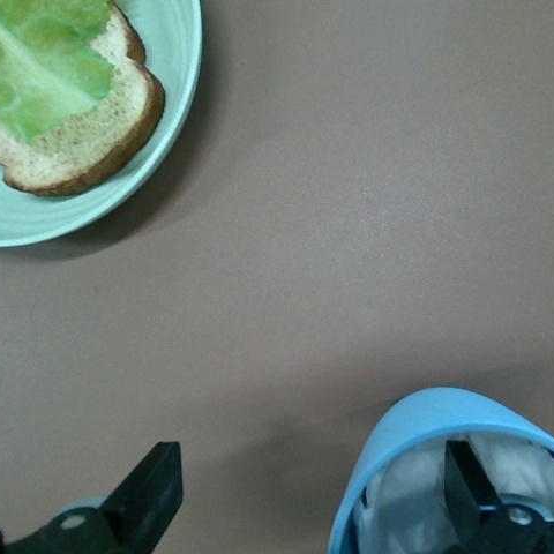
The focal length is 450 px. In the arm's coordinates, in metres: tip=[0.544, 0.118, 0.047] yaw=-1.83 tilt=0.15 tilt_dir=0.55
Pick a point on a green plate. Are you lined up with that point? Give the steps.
Green plate: pixel (7, 216)
Going straight down, the gripper lands at: (334, 409)
Error right in the picture ~ -0.166 m
Error up in the picture ~ 0.101 m
Picture right, in the arm's axes = (cos(yaw), sin(yaw)) = (cos(-1.83), sin(-1.83)) = (-0.256, -0.967)
Picture up, in the arm's axes = (-sin(yaw), cos(yaw)) = (0.967, -0.256)
Move = error right * picture right + error up * picture up = -0.166 * (-0.256, -0.967) + 0.101 * (0.967, -0.256) = (0.140, 0.135) m
Target = tip + move = (0.544, 0.118) + (0.140, 0.135) = (0.684, 0.253) m
Length of the move = sqrt(0.140**2 + 0.135**2) = 0.194 m
Lined up (within 0.02 m)? 0.194 >= 0.02, so no
